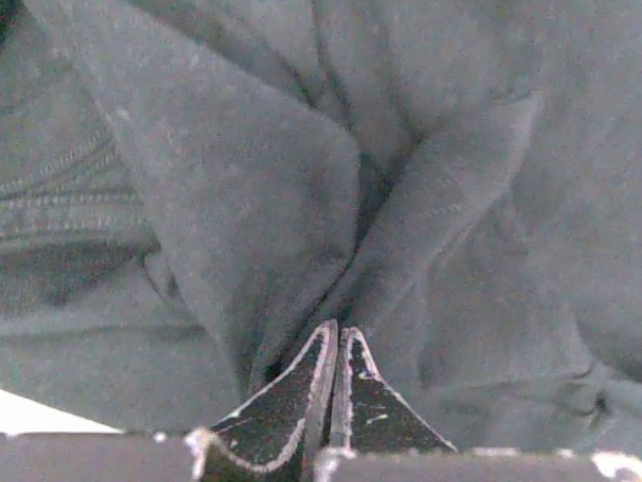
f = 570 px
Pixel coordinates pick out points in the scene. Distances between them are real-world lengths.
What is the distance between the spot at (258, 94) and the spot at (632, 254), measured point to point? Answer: 0.153 m
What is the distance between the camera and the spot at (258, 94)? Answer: 0.165 m
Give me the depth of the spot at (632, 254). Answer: 0.211 m
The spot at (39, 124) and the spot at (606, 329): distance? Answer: 0.219 m
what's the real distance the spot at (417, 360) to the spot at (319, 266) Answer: 0.058 m
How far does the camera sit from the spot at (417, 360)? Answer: 0.210 m
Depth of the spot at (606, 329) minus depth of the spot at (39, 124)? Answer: 0.049 m
